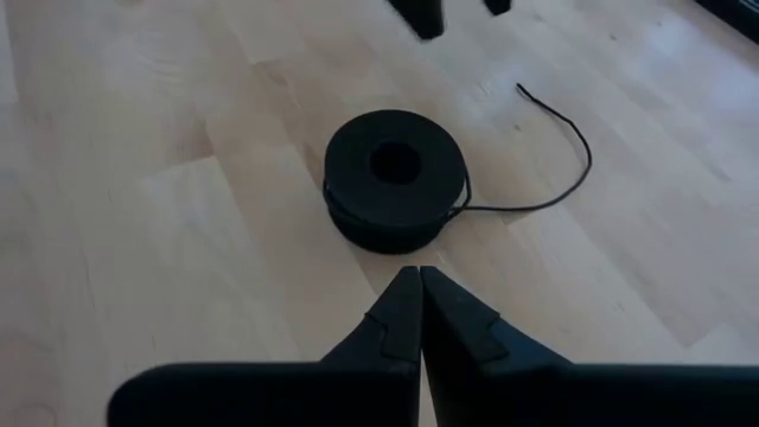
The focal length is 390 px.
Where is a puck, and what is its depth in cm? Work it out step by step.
Location: (394, 178)
Edge pixels: (388, 253), (399, 110)
Apparent size = √((399 - 388)² + (253 - 110)²) = 143 px
Real size ≈ 7.5 cm
Depth = focal length × real size / apparent size = 390 × 7.5 / 143 = 20.5 cm
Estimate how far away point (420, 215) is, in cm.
17.6
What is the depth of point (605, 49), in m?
0.33
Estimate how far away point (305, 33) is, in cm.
28.3
